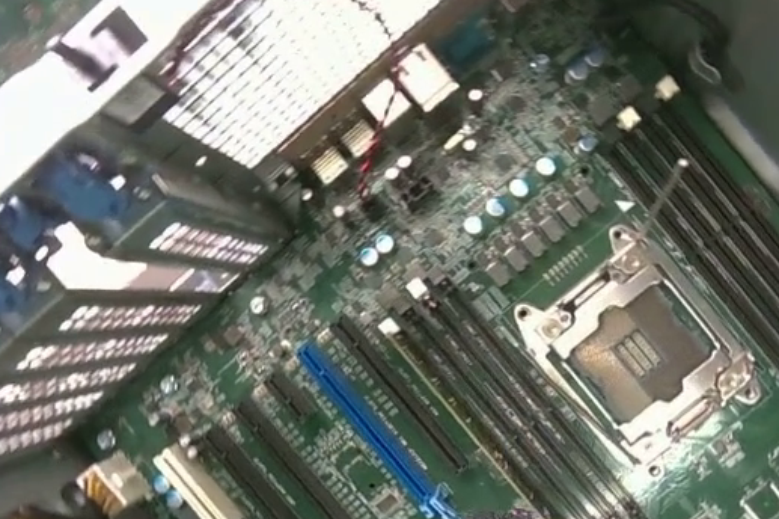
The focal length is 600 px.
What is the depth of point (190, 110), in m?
0.18
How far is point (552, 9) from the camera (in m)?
0.27
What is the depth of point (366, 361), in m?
0.27
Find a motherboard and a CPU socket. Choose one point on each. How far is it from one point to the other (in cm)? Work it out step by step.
Motherboard: at (568, 320), depth: about 27.0 cm
CPU socket: at (638, 350), depth: about 27.0 cm
Difference across the image: about 3.5 cm
Depth difference = 27.0 - 27.0 = 0.0 cm
Straight-line distance = sqrt(difference across the image^2 + depth difference^2) = sqrt(3.5^2 + 0.0^2) = 3.5 cm
